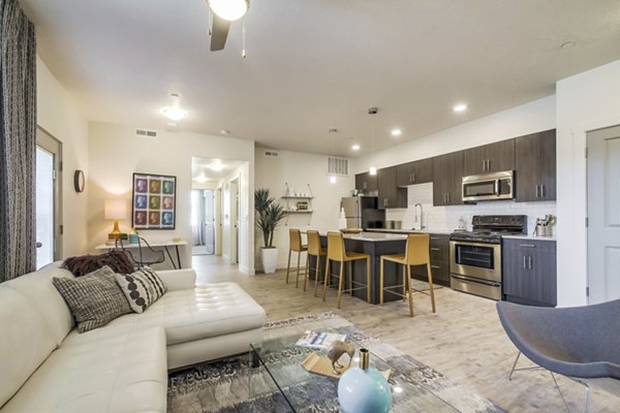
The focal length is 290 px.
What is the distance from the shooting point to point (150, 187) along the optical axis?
5129 mm

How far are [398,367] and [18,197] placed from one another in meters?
3.13

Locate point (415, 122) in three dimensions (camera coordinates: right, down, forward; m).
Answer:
(1.76, -1.40, 4.84)

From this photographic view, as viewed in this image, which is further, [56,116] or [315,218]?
[315,218]

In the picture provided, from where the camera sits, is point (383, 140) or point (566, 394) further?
point (383, 140)

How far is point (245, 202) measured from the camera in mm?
6152

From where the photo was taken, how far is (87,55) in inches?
111

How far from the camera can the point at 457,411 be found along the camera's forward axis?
1.26m

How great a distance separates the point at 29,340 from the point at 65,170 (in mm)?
3150

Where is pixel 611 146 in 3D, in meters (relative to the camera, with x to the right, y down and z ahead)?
(3.11, -0.62, 3.00)

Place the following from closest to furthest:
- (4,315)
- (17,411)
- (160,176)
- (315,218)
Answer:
1. (17,411)
2. (4,315)
3. (160,176)
4. (315,218)

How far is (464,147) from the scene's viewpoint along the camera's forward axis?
492cm

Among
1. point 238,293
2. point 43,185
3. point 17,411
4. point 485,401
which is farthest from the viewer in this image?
point 43,185

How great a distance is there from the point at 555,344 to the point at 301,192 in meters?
5.55

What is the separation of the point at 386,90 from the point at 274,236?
4.12m

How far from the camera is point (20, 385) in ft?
4.21

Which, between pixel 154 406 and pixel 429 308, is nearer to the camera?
pixel 154 406

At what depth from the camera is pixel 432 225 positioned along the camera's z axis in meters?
5.69

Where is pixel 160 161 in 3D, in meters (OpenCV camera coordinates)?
(-2.68, -0.81, 5.24)

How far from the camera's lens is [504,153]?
14.0 feet

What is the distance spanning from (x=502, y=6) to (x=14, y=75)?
3.62 meters

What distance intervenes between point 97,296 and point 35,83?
75.8 inches

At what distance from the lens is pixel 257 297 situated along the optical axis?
167 inches
